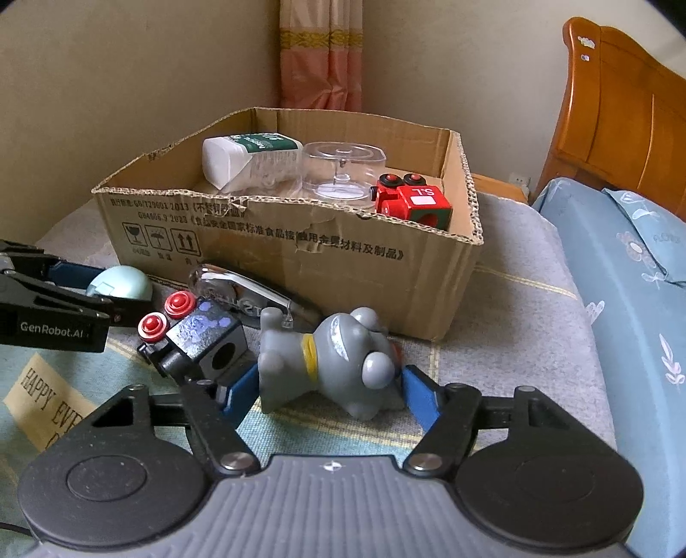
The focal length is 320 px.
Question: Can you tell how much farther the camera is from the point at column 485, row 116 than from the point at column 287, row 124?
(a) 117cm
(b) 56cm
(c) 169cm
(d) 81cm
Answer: (b)

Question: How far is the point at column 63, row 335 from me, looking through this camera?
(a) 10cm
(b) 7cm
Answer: (a)

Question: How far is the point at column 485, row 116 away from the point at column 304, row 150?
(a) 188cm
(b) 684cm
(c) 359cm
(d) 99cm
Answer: (d)

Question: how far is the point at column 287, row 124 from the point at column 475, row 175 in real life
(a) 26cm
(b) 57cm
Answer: (a)

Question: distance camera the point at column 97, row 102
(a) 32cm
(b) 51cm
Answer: (a)

